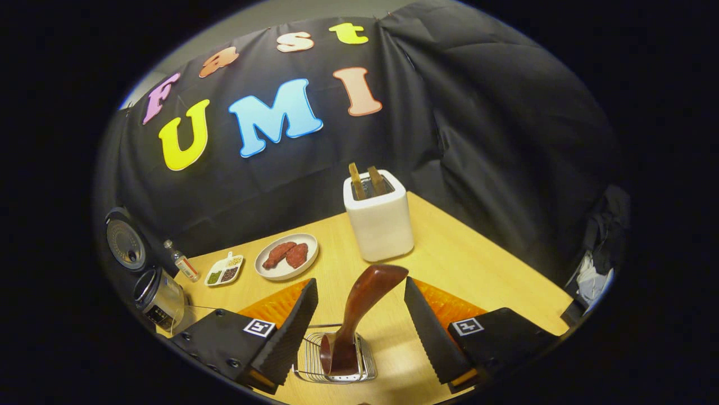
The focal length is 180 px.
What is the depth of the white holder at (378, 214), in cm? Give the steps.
Physical size ≈ 11.0 cm
Opposite edges: (351, 222), (408, 207)
Size in the image = √((408 − 351)² + (222 − 207)²) = 59 px
Distance = focal length × physical size ÷ size in the image = 180 × 11.0 ÷ 59 = 33.6 cm
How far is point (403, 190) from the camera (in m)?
0.321
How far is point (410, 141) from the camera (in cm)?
81.5
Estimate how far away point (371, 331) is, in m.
0.216
